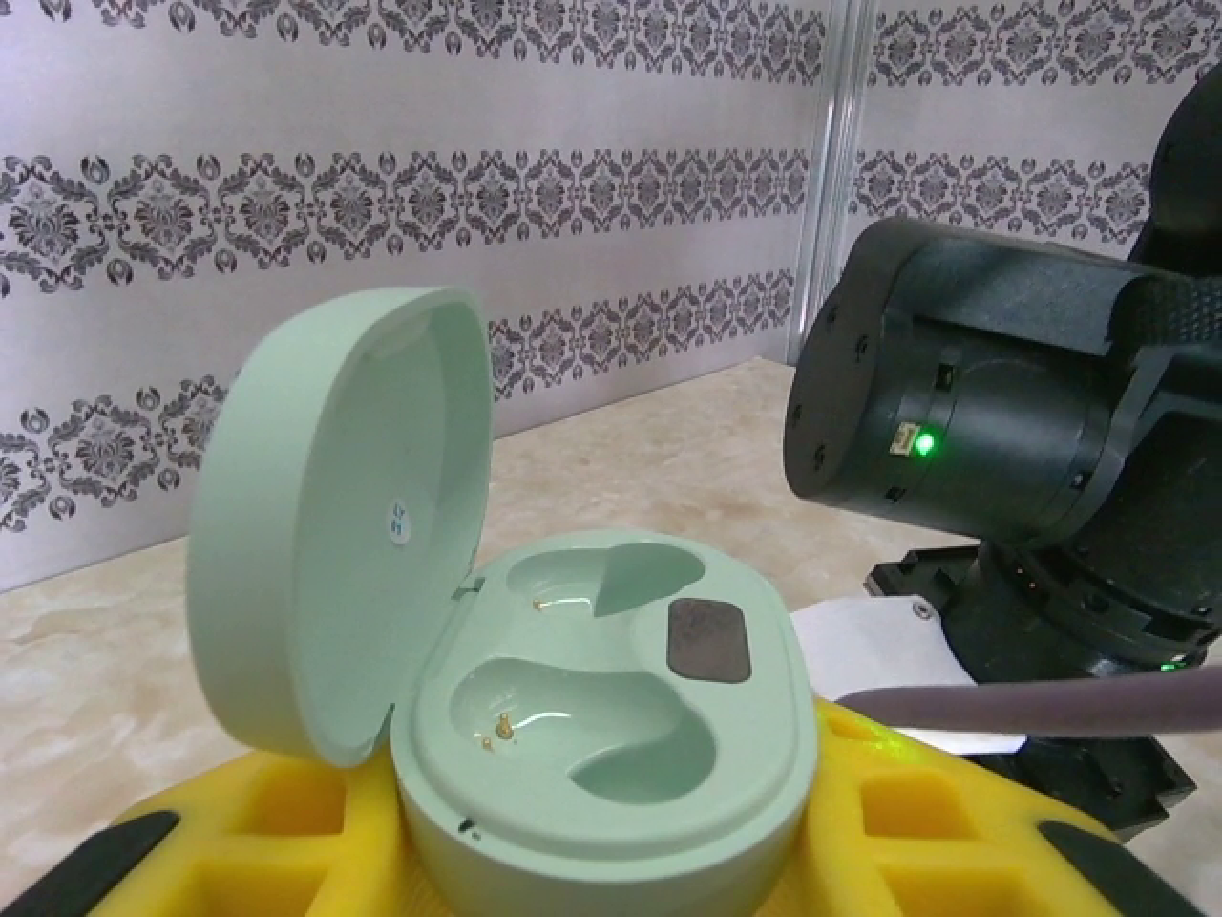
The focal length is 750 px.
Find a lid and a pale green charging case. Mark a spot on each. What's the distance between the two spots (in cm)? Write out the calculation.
Lid: at (335, 516), depth ~ 7.3 cm
Pale green charging case: at (611, 726), depth ~ 7.6 cm
Gap across the image ~ 3.4 cm
Depth gap = 7.6 - 7.3 = 0.3 cm
Distance = sqrt(gap across the image**2 + depth gap**2) = sqrt(3.4**2 + 0.3**2) = 3.4 cm
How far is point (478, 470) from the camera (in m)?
0.11
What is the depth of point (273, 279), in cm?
49.3
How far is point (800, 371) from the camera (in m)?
0.20
